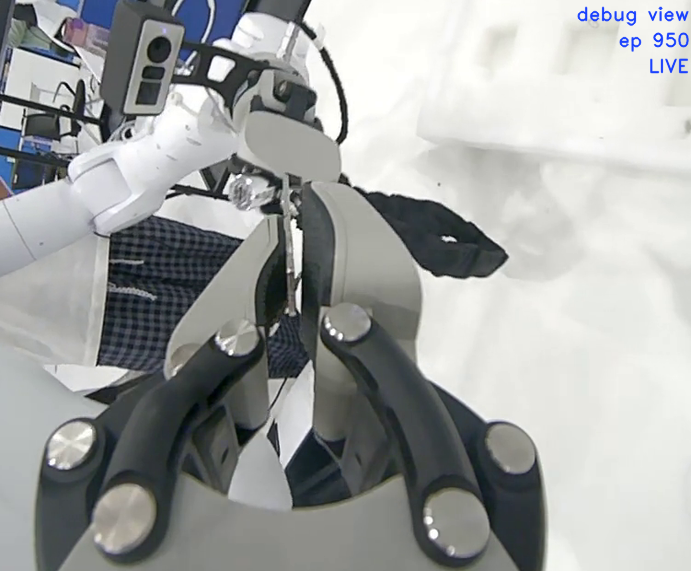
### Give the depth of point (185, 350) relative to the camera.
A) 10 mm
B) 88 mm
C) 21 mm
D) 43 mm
B) 88 mm

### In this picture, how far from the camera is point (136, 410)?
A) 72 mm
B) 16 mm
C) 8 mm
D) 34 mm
A) 72 mm

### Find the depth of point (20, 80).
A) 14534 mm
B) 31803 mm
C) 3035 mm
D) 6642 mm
C) 3035 mm

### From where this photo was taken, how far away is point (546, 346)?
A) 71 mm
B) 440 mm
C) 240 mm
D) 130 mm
B) 440 mm

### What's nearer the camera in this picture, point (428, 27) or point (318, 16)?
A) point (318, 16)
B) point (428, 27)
B) point (428, 27)

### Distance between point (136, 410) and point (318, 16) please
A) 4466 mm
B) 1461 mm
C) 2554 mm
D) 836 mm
D) 836 mm

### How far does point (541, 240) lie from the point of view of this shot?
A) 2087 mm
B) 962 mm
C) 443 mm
C) 443 mm

